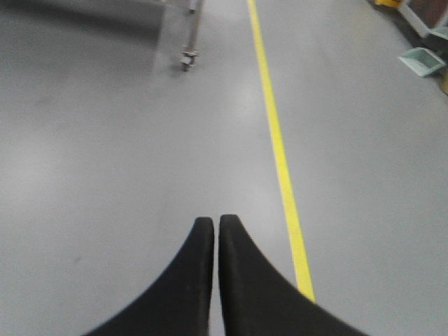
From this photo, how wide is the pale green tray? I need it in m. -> 0.28 metres
